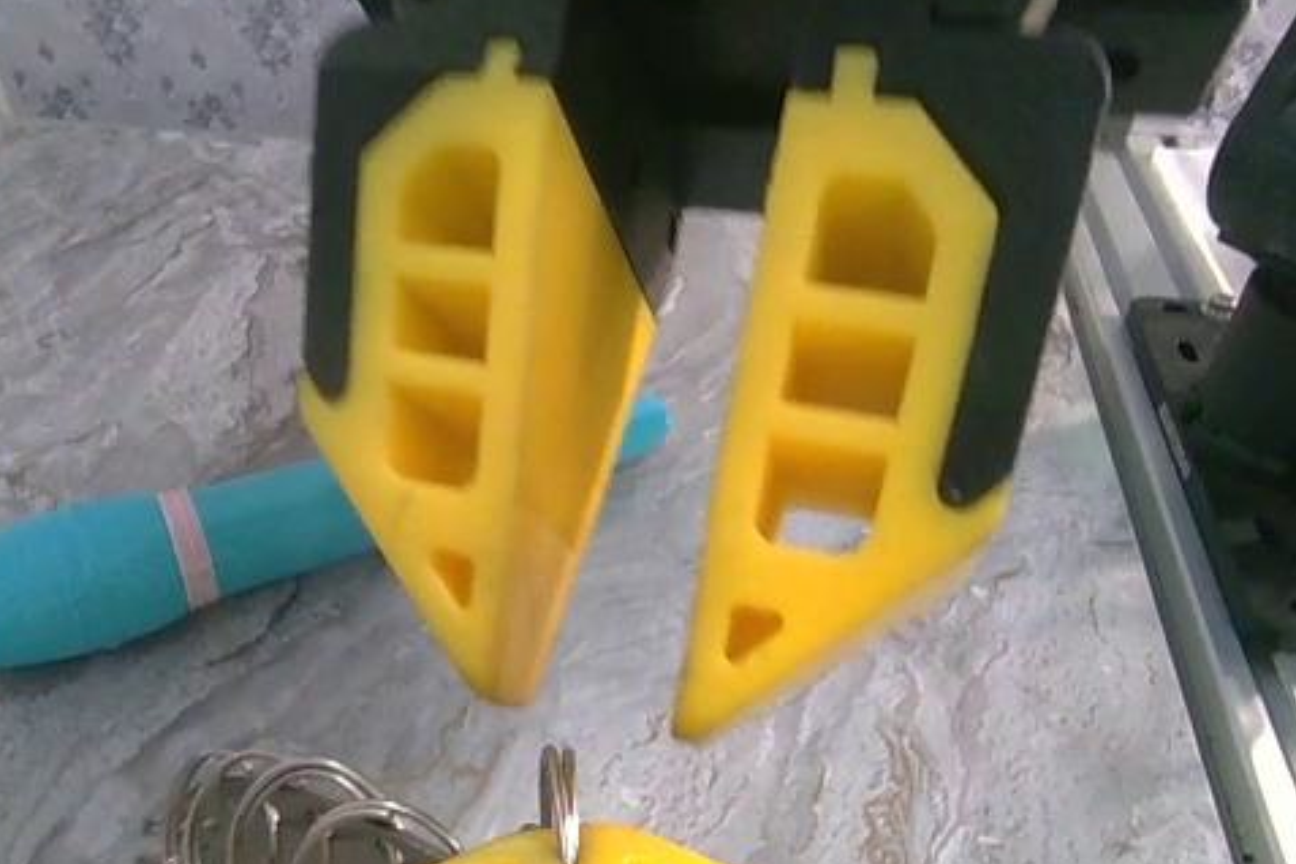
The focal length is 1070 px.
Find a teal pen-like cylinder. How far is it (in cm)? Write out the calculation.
Position in the image: (85, 577)
Edges: (137, 496), (175, 621)
Apparent size = √((175 − 137)² + (621 − 496)²) = 131 px
Actual size ≈ 3.9 cm
Distance from the camera = focal length × actual size ÷ apparent size = 1070 × 3.9 ÷ 131 = 31.9 cm
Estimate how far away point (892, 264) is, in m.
0.102
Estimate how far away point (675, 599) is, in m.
0.340
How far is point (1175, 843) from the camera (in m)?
0.270
